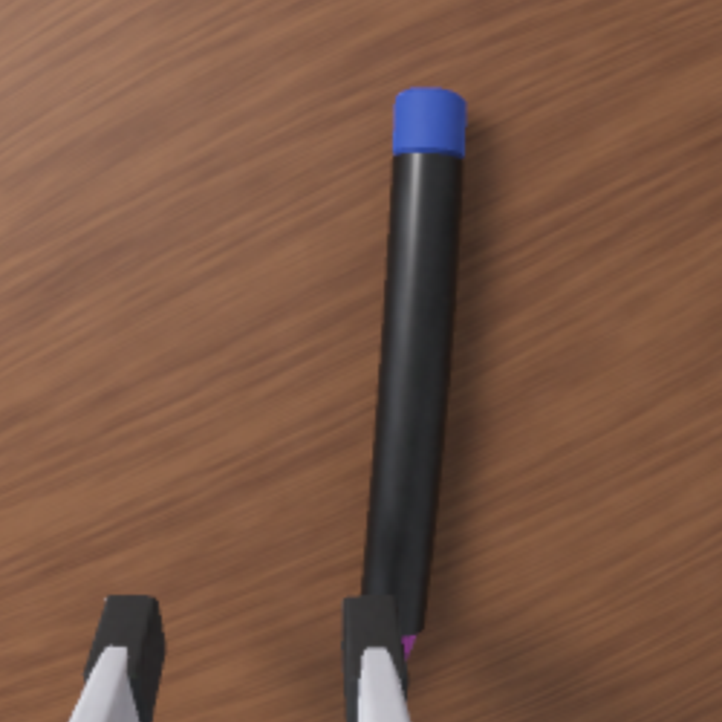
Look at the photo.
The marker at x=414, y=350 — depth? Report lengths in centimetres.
The camera is 12.8 cm from the marker at x=414, y=350.
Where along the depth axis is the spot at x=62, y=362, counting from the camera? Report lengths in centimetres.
It's about 14.5 cm away.
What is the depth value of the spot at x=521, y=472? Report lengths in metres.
The spot at x=521, y=472 sits about 0.143 m away.
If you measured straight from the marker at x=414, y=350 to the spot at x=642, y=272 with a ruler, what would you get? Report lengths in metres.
That's roughly 0.050 m.
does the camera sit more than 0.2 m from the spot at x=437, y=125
no
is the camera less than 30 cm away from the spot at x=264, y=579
yes
